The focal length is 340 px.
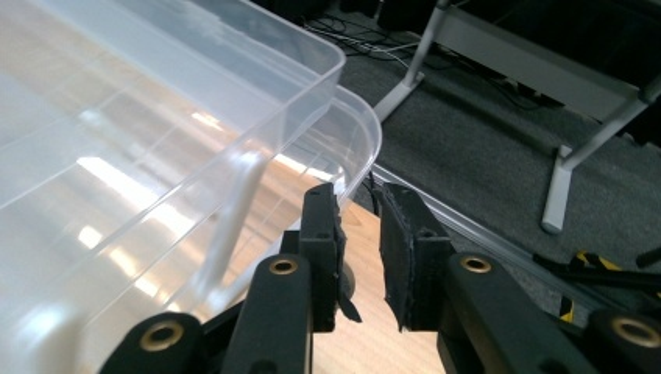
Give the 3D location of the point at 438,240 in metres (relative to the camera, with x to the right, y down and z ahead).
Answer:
(0.024, 0.012, 0.075)

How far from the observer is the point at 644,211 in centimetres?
137.8

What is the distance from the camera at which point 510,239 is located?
118.8 centimetres

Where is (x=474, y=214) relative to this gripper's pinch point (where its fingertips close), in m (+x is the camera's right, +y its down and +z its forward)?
(0.516, 0.092, 1.113)

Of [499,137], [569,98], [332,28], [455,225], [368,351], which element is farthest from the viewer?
[332,28]

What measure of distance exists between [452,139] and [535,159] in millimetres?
373

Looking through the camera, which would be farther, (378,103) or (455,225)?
(378,103)

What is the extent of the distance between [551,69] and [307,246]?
150.1cm

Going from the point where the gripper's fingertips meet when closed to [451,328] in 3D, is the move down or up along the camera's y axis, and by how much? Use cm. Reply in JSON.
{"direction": "down", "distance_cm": 2.4}

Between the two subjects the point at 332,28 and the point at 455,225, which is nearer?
the point at 455,225

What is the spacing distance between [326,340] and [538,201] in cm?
133.6

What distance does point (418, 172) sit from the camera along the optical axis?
1299mm

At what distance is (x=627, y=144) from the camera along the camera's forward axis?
1.615 metres

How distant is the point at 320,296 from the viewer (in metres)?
0.078

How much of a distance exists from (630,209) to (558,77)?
0.635 metres

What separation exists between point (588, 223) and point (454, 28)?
35.95 inches

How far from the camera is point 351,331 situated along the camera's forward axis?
0.266 m

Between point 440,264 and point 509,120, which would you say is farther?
point 509,120

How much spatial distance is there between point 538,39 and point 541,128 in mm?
396

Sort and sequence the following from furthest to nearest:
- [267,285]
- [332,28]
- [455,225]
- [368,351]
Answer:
[332,28], [455,225], [368,351], [267,285]

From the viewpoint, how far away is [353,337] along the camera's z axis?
0.263m

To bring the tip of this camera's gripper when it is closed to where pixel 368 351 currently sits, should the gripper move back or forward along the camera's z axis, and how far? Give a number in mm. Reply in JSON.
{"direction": "forward", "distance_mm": 147}

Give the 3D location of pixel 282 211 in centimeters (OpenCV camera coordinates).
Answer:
(-4.3, 2.2, 31.2)

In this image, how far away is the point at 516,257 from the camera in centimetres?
113.1

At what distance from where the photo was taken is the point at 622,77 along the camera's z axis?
127.2cm

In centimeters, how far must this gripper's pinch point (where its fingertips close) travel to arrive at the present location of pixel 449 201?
120.9

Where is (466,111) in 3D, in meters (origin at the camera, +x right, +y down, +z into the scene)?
(0.633, -0.349, 1.561)
